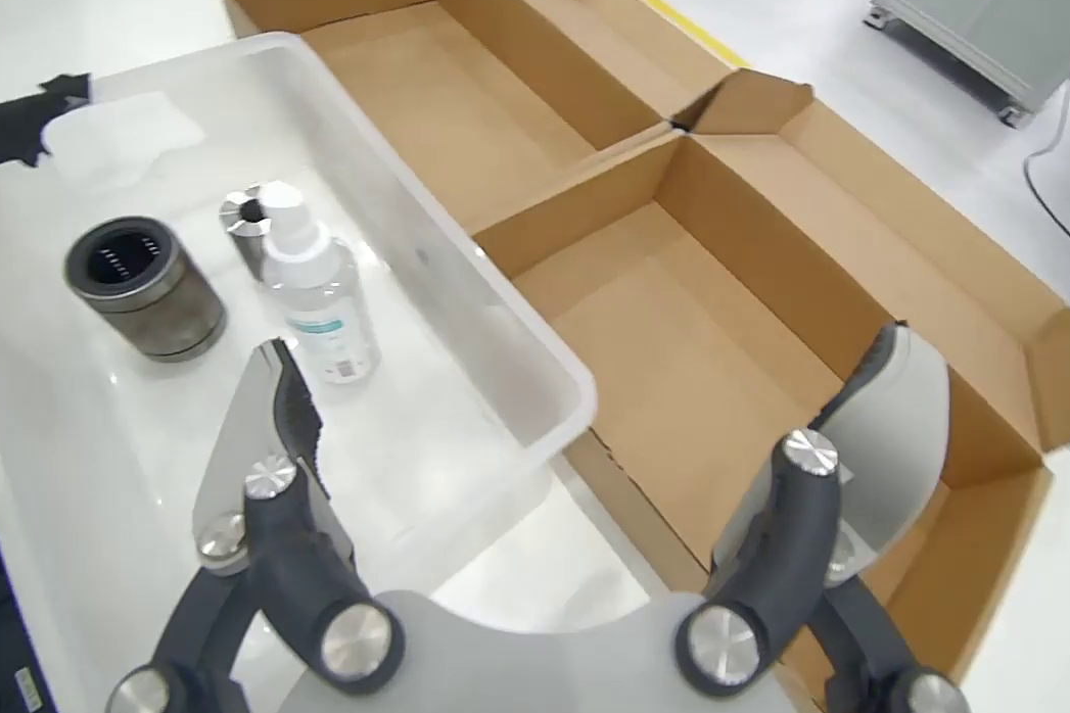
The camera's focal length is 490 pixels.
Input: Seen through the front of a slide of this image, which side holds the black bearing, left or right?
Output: Left.
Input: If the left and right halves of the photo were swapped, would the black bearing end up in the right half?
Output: Yes.
